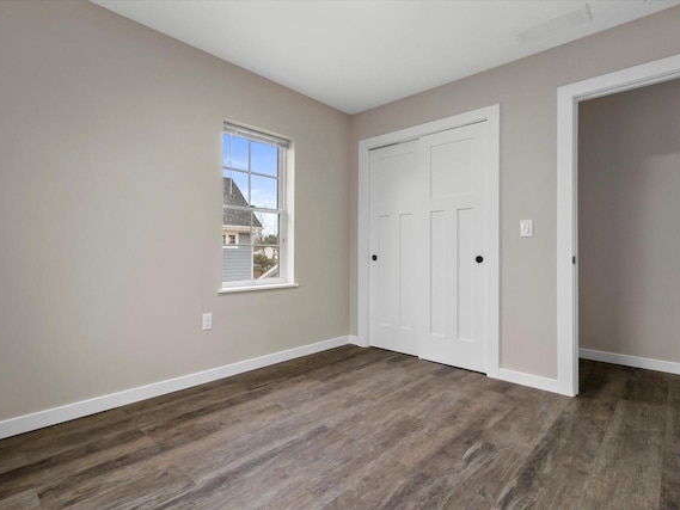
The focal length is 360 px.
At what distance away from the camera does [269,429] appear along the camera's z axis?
6.66ft

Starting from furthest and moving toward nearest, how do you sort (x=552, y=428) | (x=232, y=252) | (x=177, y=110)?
1. (x=232, y=252)
2. (x=177, y=110)
3. (x=552, y=428)

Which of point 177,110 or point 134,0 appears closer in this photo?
point 134,0

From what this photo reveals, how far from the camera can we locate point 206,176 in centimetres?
273

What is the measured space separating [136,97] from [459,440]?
2.89 meters

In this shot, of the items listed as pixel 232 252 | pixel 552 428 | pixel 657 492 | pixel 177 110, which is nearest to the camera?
pixel 657 492

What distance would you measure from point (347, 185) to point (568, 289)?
2303 millimetres

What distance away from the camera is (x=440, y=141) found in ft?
10.8

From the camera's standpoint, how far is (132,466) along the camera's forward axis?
165 cm

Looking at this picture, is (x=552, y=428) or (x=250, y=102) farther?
(x=250, y=102)

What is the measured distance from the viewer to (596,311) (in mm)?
3544

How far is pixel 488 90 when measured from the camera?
3002 millimetres

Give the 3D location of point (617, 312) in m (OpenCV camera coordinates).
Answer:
(2.56, 0.53, 3.43)

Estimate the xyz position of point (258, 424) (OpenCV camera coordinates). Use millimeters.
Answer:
(-479, 992, 2085)

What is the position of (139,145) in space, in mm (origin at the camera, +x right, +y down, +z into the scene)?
(-1354, -739, 2370)

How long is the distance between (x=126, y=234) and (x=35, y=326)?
0.71 metres

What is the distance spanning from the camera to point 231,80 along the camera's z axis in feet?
9.48

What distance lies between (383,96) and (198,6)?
1.84 metres

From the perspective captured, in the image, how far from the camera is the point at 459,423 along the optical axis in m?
2.14

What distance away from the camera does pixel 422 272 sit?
11.4 ft

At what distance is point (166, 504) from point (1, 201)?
176cm

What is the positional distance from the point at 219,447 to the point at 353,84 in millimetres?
3003

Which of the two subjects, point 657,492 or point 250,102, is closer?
point 657,492
